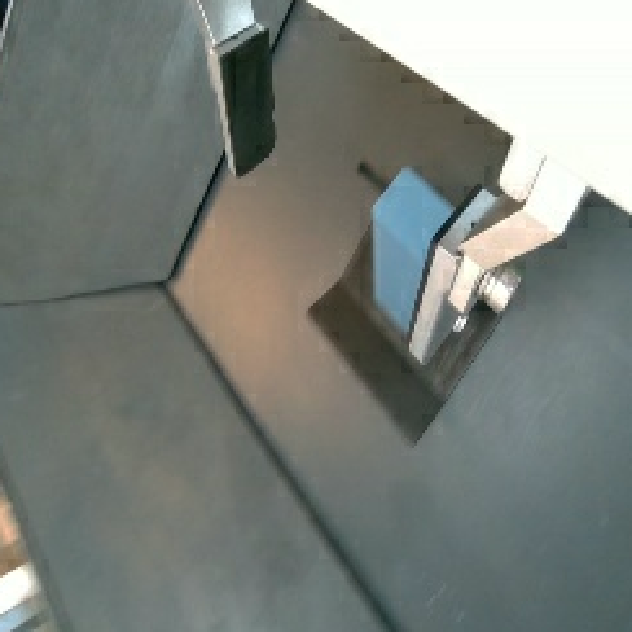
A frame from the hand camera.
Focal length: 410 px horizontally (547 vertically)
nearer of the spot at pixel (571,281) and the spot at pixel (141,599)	The spot at pixel (571,281)
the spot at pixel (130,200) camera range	0.431 m
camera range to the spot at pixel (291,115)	0.393 m
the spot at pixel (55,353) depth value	0.434 m
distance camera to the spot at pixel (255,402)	0.420 m
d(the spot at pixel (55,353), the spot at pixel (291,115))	0.318 m
